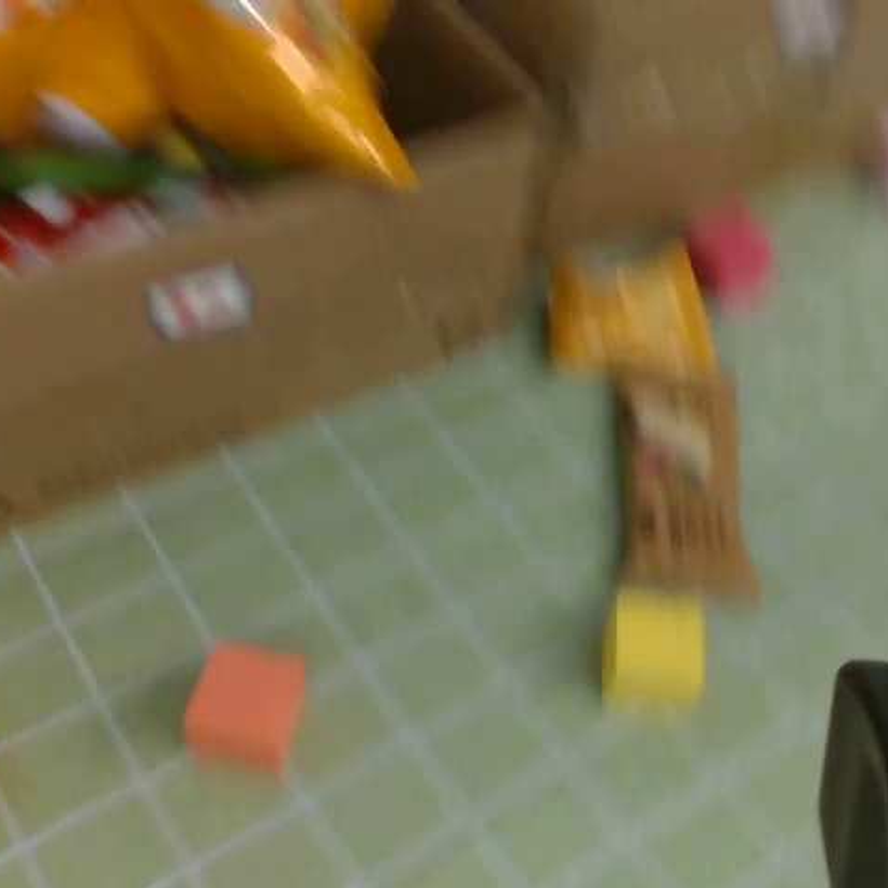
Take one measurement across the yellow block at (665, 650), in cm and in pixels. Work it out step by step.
Actual span ≈ 4.0 cm
Opposite edges: (605, 646), (705, 653)
Span in pixels = √((705 - 605)² + (653 - 646)²) = 100 px
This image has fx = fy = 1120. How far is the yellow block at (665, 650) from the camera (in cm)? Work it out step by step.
Depth = focal length × actual span / span in pixels = 1120 × 4.0 / 100 = 44.8 cm
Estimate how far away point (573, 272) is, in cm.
61.8
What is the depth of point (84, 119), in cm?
45.0
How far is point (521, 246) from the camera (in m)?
0.53
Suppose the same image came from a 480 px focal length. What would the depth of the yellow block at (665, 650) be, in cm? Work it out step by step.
Depth = focal length × actual span / span in pixels = 480 × 4.0 / 100 = 19.2 cm
